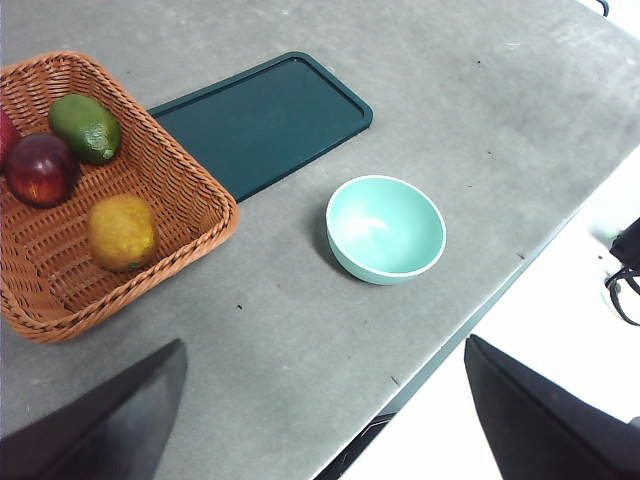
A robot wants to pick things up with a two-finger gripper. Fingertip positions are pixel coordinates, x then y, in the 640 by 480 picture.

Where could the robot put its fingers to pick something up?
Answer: [[377, 234], [443, 266]]

